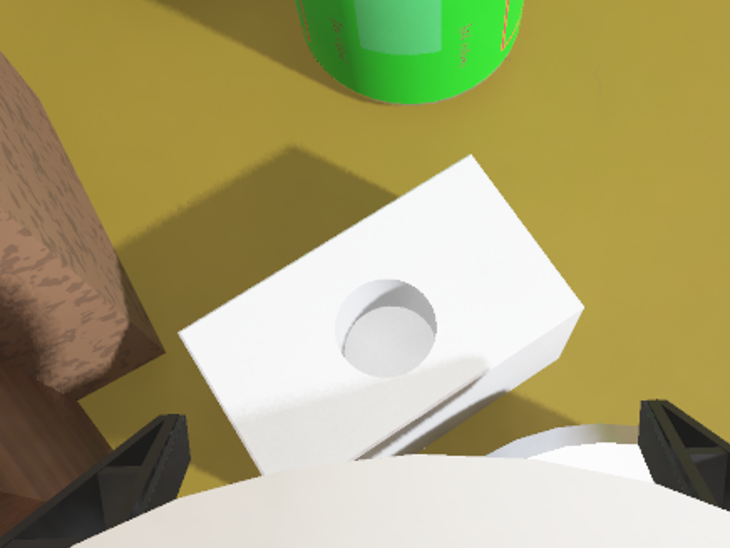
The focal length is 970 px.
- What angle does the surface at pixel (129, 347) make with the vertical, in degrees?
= 0
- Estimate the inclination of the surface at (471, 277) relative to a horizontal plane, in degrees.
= 0
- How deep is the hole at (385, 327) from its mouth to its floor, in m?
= 0.018
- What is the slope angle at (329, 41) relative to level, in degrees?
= 90
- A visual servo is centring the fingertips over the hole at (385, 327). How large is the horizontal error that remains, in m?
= 0.022
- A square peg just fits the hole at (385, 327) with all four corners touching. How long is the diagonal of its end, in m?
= 0.018
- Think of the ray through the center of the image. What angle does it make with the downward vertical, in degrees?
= 18
